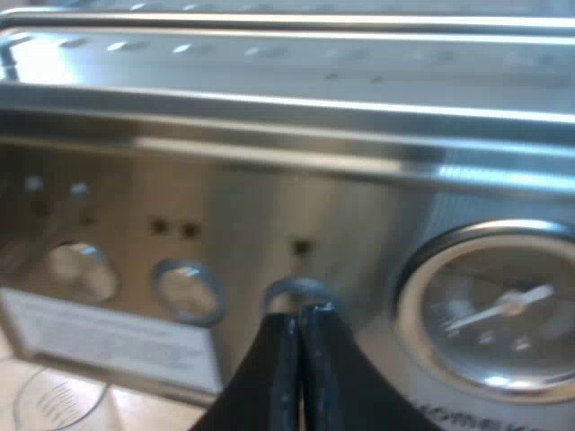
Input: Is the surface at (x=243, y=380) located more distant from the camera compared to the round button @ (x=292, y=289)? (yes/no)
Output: no
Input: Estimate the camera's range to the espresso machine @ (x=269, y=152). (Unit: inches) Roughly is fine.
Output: Depth: 4 in.
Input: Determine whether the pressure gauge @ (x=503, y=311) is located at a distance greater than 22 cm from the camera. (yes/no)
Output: no
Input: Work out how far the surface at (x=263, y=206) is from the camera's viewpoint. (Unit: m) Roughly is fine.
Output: Around 0.11 m.
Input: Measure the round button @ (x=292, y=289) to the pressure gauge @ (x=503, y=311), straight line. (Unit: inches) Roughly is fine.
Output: The distance is about 2 in.
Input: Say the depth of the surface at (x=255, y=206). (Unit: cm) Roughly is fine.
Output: Somewhere near 11 cm.
